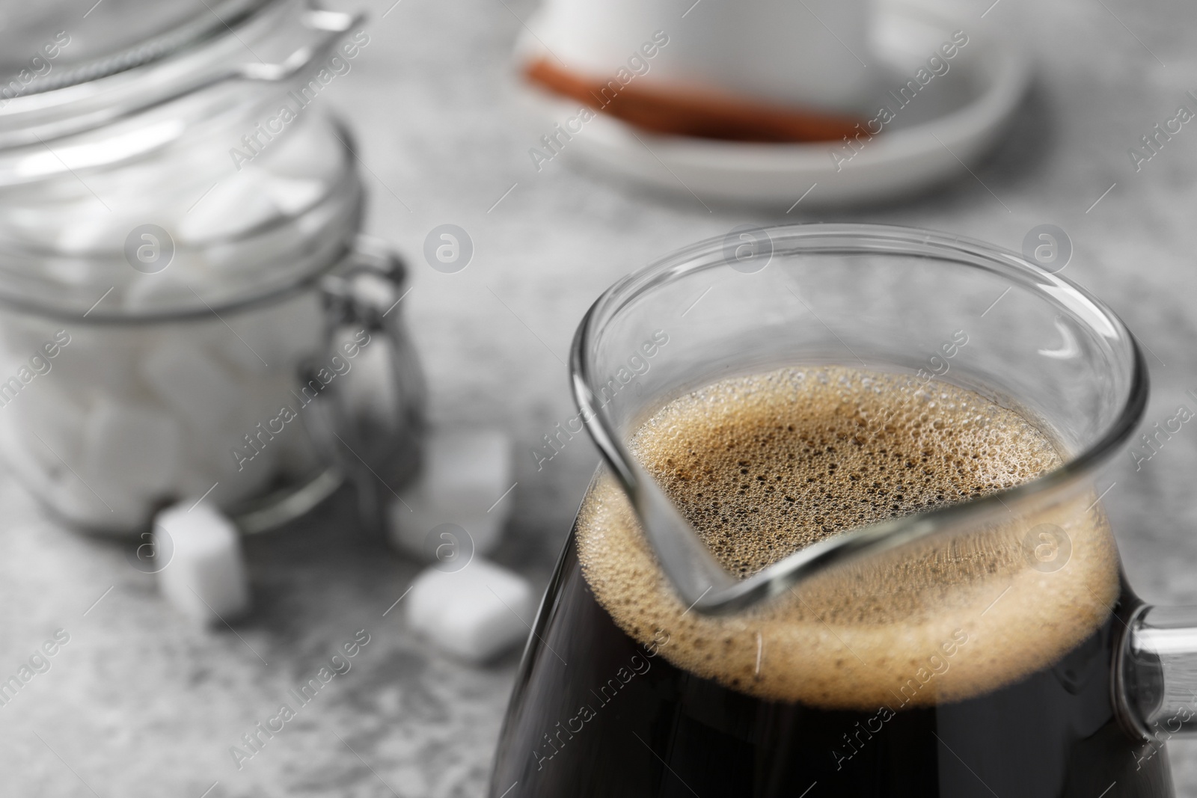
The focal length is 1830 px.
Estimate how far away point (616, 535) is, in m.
0.19
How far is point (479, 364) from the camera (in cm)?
35.2
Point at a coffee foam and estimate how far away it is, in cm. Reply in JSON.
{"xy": [835, 487], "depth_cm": 19.5}
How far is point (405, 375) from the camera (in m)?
0.32
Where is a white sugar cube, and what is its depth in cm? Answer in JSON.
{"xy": [472, 609], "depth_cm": 28.0}
